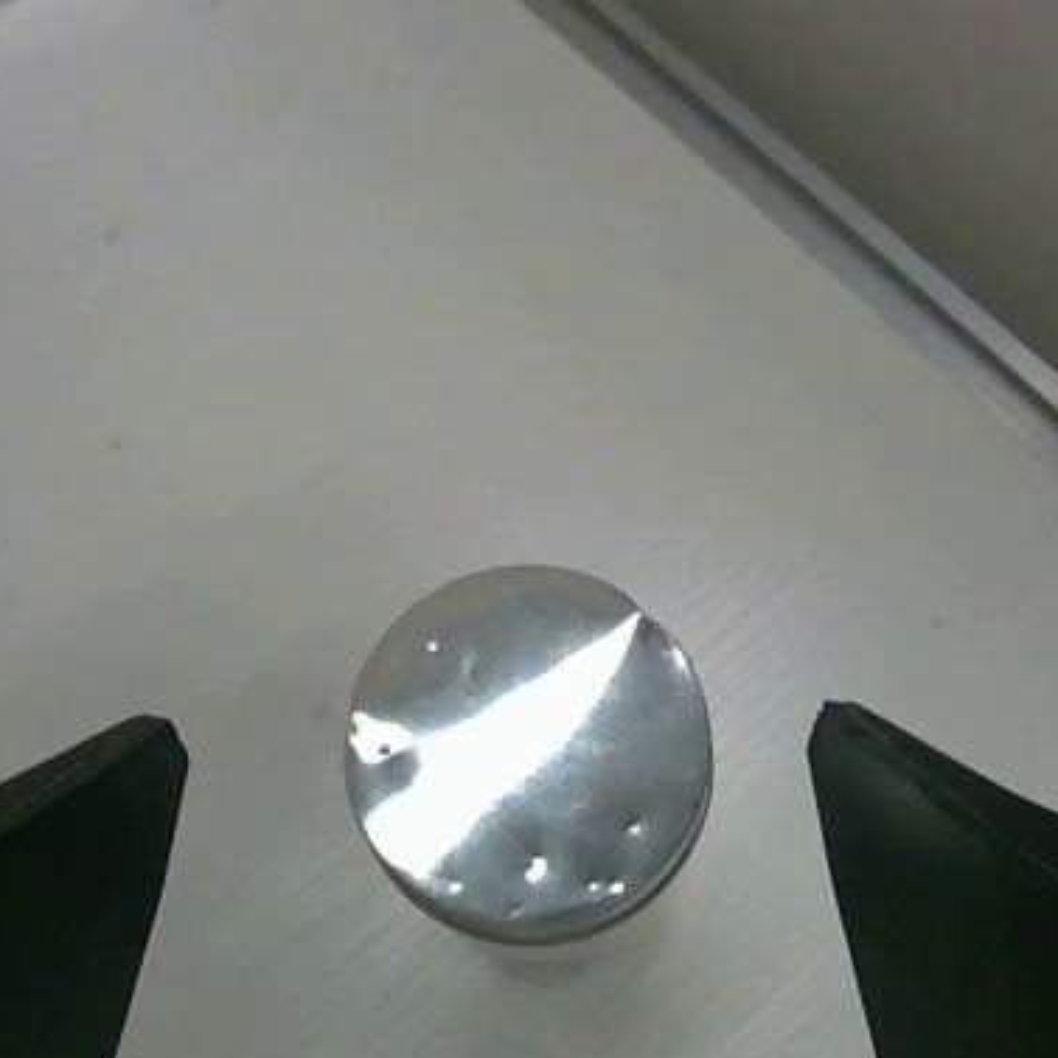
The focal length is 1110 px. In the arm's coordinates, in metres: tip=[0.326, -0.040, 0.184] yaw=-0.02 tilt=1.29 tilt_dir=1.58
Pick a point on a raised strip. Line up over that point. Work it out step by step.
Raised strip: at (975, 329)
Going straight down, the gripper lands at: (509, 775)
Offset right in the picture ≈ 0.140 m
Offset up in the picture ≈ 0.188 m
Picture right, in the arm's axes = (cos(yaw), sin(yaw)) = (cos(-0.02), sin(-0.02)) = (1.000, -0.020)
Picture up, in the arm's axes = (-sin(yaw), cos(yaw)) = (0.020, 1.000)
Move = offset right × picture right + offset up × picture up = 0.140 × (1.000, -0.020) + 0.188 × (0.020, 1.000) = (0.144, 0.185) m
Goal = tip + move = (0.326, -0.040) + (0.144, 0.185) = (0.470, 0.145) m
Distance to move = √(0.144² + 0.185²) = 0.234 m
Already lined up (within 0.02 m)? 0.234 ≥ 0.02, so no
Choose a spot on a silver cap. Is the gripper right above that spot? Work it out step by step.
Silver cap: at (529, 753)
Going straight down, the gripper lands at: (509, 775)
Offset right in the picture ≈ 0.003 m
Offset up in the picture ≈ 0.003 m
Picture right, in the arm's axes = (cos(yaw), sin(yaw)) = (cos(-0.02), sin(-0.02)) = (1.000, -0.020)
Picture up, in the arm's axes = (-sin(yaw), cos(yaw)) = (0.020, 1.000)
Move = offset right × picture right + offset up × picture up = 0.003 × (1.000, -0.020) + 0.003 × (0.020, 1.000) = (0.003, 0.003) m
Goal = tip + move = (0.326, -0.040) + (0.003, 0.003) = (0.329, -0.037) m
Distance to move = √(0.003² + 0.003²) = 0.004 m
Lined up (within 0.02 m)? 0.004 < 0.02, so yes
